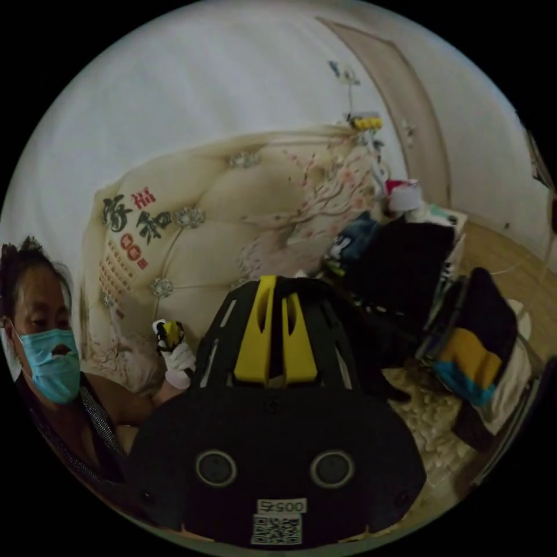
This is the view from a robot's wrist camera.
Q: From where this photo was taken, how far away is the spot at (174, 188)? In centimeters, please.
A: 59 centimeters
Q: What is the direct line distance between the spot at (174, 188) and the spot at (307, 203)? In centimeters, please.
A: 66 centimeters
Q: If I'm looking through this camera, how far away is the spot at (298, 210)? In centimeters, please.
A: 78 centimeters
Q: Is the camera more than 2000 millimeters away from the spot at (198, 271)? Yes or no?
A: no
